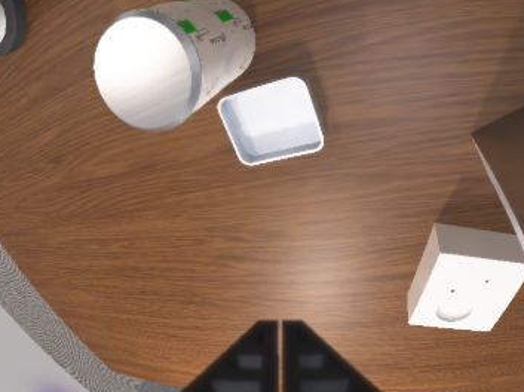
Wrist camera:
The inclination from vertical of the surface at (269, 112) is 90°.
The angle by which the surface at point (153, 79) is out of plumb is 90°.
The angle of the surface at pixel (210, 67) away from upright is 0°.
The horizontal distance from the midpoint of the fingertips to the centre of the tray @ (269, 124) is 6.6 cm.
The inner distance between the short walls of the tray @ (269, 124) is 7.3 cm.
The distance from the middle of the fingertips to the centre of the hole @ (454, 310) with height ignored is 24.6 cm.
